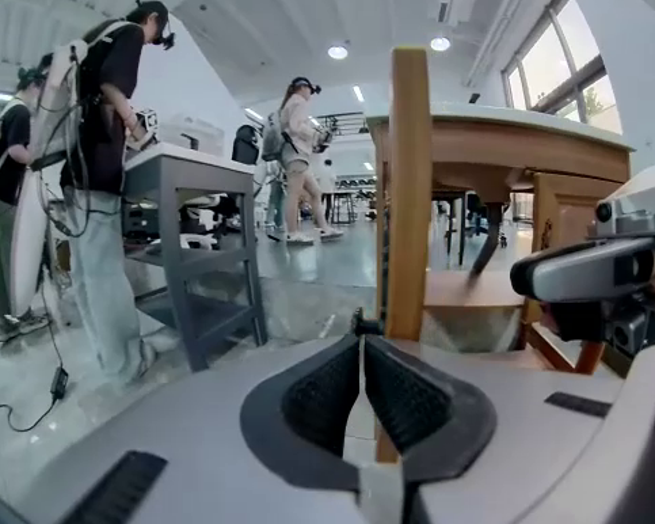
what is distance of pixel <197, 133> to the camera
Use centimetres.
It's about 282.7 centimetres away.
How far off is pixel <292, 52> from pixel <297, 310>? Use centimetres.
approx 767.6 centimetres
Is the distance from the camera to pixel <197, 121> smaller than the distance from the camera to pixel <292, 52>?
yes
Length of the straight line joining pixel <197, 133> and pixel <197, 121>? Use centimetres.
Just about 22.2 centimetres.
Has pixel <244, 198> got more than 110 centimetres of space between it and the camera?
no
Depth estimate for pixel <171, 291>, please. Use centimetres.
It's 52.5 centimetres away.
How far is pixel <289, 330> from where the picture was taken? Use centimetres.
The camera is 95.0 centimetres from pixel <289, 330>.
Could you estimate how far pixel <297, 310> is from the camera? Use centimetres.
Around 90.5 centimetres.
